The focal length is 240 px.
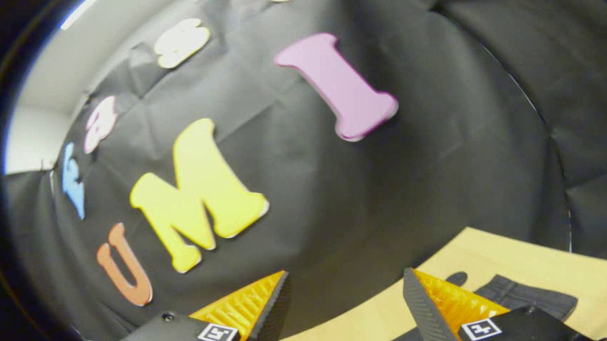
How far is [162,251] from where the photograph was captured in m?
0.498

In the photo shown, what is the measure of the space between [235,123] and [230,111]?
0.036 meters

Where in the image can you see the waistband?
[525, 294]

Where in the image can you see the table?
(572, 275)

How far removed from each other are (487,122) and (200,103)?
721 millimetres

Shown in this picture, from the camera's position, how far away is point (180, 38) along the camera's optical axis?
1.813 ft

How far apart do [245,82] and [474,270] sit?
2.176 feet

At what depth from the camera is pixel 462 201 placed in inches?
18.21

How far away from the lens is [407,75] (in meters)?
0.476

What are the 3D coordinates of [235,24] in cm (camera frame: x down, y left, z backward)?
(-47.6, 22.0, -52.1)

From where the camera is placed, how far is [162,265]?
1.634 feet

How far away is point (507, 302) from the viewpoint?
0.177 metres

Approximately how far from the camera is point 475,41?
0.444 metres

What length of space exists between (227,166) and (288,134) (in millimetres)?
145

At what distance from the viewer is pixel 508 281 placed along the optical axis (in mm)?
218

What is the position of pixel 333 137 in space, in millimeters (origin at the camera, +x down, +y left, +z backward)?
(-76, -60, -460)
